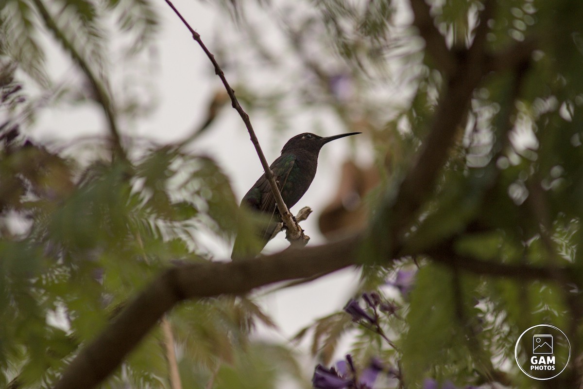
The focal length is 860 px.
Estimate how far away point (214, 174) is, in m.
0.282
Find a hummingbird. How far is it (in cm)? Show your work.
Pixel: (288, 185)
Endpoints: (233, 258), (317, 136)
Apparent span = √((317 − 233)² + (258 − 136)²) = 148 px
Physical span ≈ 11.0 cm
Distance from the camera = focal length × physical span / apparent span = 860 × 11.0 / 148 = 63.9 cm
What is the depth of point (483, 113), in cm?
25.9
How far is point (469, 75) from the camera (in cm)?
25.0
